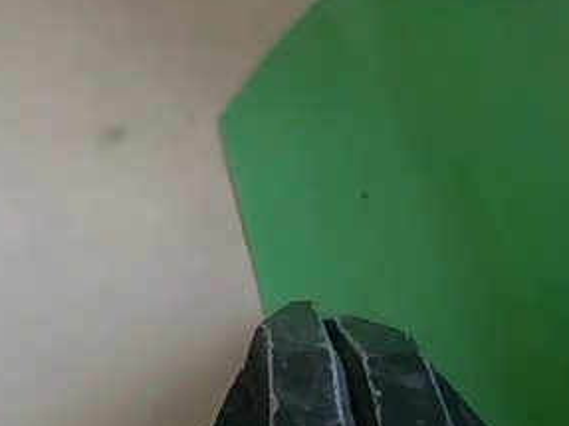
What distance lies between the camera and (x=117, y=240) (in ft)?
0.353

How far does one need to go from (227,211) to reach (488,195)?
36mm

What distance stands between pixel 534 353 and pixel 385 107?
0.148 ft

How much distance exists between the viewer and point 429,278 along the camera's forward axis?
4.22 inches

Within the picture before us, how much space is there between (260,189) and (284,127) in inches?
0.48

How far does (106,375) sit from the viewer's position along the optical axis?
96 millimetres

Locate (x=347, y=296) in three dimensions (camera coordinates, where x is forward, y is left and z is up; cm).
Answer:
(10.6, -0.9, -1.1)

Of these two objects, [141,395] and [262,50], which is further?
[262,50]

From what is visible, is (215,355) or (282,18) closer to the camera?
(215,355)

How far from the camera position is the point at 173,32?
0.128 m

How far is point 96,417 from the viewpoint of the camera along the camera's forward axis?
0.304 feet

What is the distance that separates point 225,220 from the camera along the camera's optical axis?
0.109 m

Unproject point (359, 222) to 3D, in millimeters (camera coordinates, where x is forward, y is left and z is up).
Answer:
(112, -11, -1)

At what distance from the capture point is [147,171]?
4.49 inches

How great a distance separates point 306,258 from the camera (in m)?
0.108

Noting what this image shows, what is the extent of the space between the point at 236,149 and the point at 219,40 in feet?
0.069

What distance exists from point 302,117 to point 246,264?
0.029 meters

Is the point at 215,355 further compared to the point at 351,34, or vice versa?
the point at 351,34

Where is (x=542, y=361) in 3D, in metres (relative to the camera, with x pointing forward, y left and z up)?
(0.094, -0.031, -0.018)

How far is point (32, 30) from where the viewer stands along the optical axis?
0.125m

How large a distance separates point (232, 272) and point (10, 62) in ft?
0.168
